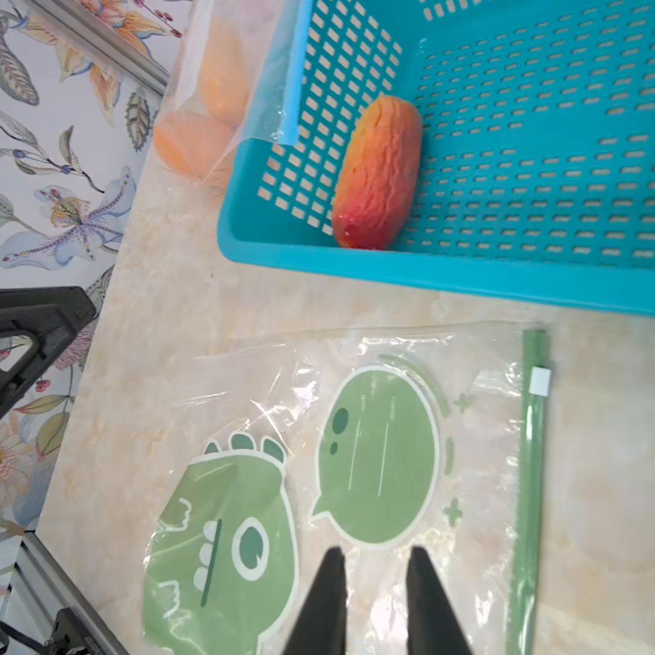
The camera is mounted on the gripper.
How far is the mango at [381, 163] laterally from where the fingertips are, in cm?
Left 0.3 centimetres.
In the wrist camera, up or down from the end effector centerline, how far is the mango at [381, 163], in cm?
Up 6.9 centimetres.
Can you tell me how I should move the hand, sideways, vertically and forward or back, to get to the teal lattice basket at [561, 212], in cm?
Right 10.6 centimetres, then up 4.7 centimetres, then forward 18.9 centimetres.
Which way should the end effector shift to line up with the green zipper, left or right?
Right.
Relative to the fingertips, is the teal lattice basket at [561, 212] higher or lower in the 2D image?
Higher.
